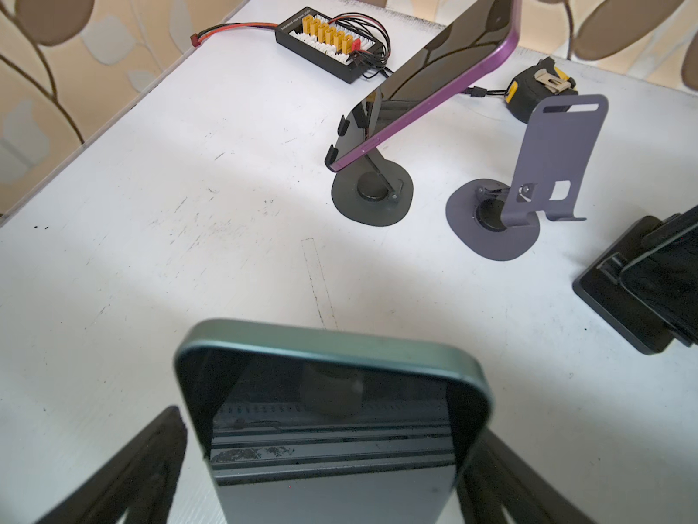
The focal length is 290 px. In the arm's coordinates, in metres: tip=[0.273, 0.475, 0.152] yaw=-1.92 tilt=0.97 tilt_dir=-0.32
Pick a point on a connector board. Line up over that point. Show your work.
Connector board: pixel (324, 42)
Where the gripper would land: (318, 423)
Offset right in the image: about 0.011 m
Offset up in the image: about 0.423 m
Image right, in the arm's axes = (cos(yaw), sin(yaw)) = (cos(-1.92), sin(-1.92)) = (-0.342, -0.940)
Image up, in the arm's axes = (-sin(yaw), cos(yaw)) = (0.940, -0.342)
Move = offset right * image right + offset up * image up = 0.011 * (-0.342, -0.940) + 0.423 * (0.940, -0.342) = (0.394, -0.155) m
New position = tip + move = (0.273, 0.475) + (0.394, -0.155) = (0.667, 0.320) m
Length of the move = sqrt(0.394^2 + (-0.155)^2) = 0.423 m
Lined up to begin with (within 0.02 m)? 0.423 >= 0.02, so no
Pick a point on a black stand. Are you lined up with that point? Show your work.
Black stand: pixel (373, 184)
Where the gripper would land: (318, 423)
Offset right in the image: about 0.058 m
Offset up in the image: about 0.201 m
Image right, in the arm's axes = (cos(yaw), sin(yaw)) = (cos(-1.92), sin(-1.92)) = (-0.342, -0.940)
Image up, in the arm's axes = (-sin(yaw), cos(yaw)) = (0.940, -0.342)
Move = offset right * image right + offset up * image up = 0.058 * (-0.342, -0.940) + 0.201 * (0.940, -0.342) = (0.169, -0.123) m
New position = tip + move = (0.273, 0.475) + (0.169, -0.123) = (0.442, 0.352) m
Length of the move = sqrt(0.169^2 + (-0.123)^2) = 0.209 m
Lined up (within 0.02 m)? 0.209 >= 0.02, so no
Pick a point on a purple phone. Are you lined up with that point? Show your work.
Purple phone: pixel (475, 44)
Where the gripper would land: (318, 423)
Offset right in the image: about 0.091 m
Offset up in the image: about 0.174 m
Image right, in the arm's axes = (cos(yaw), sin(yaw)) = (cos(-1.92), sin(-1.92)) = (-0.342, -0.940)
Image up, in the arm's axes = (-sin(yaw), cos(yaw)) = (0.940, -0.342)
Move = offset right * image right + offset up * image up = 0.091 * (-0.342, -0.940) + 0.174 * (0.940, -0.342) = (0.132, -0.145) m
New position = tip + move = (0.273, 0.475) + (0.132, -0.145) = (0.405, 0.330) m
Length of the move = sqrt(0.132^2 + (-0.145)^2) = 0.196 m
Lined up (within 0.02 m)? 0.196 >= 0.02, so no
